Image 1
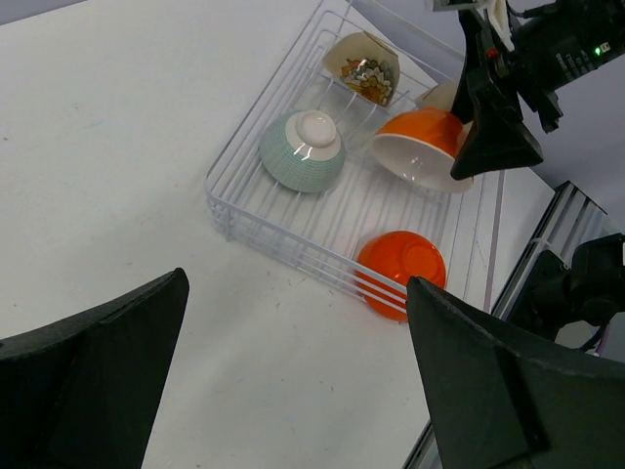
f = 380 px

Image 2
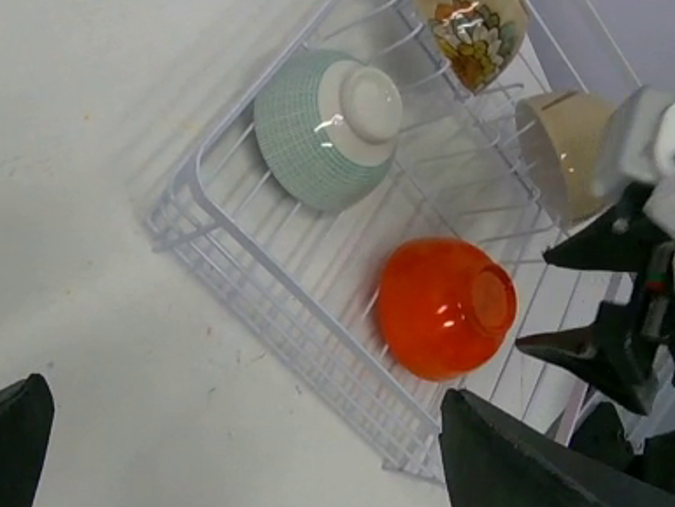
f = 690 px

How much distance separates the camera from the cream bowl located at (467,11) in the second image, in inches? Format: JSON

{"result_in": 20.0}

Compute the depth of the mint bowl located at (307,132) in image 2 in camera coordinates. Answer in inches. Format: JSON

{"result_in": 17.4}

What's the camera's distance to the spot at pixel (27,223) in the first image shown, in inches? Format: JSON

{"result_in": 15.0}

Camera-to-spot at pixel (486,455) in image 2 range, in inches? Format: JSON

{"result_in": 4.6}

